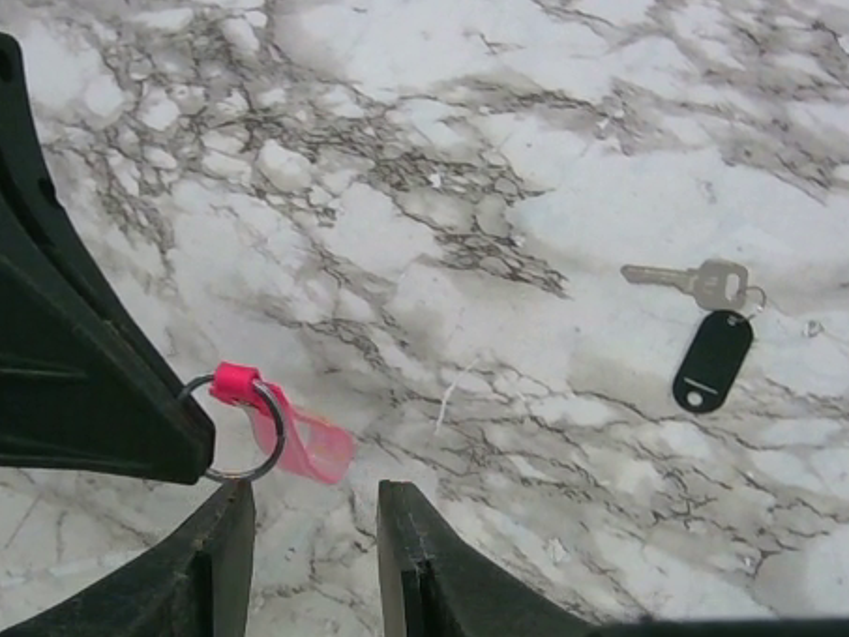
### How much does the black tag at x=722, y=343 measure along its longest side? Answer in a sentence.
The longest measurement of the black tag at x=722, y=343 is around 4.8 cm.

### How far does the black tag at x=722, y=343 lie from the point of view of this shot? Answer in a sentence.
From the lens, the black tag at x=722, y=343 is about 31.4 cm away.

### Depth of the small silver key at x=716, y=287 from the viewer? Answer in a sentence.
Measured from the camera, the small silver key at x=716, y=287 is 32.4 cm away.

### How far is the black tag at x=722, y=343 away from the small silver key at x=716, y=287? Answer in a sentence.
The distance of the black tag at x=722, y=343 from the small silver key at x=716, y=287 is about 2.8 cm.

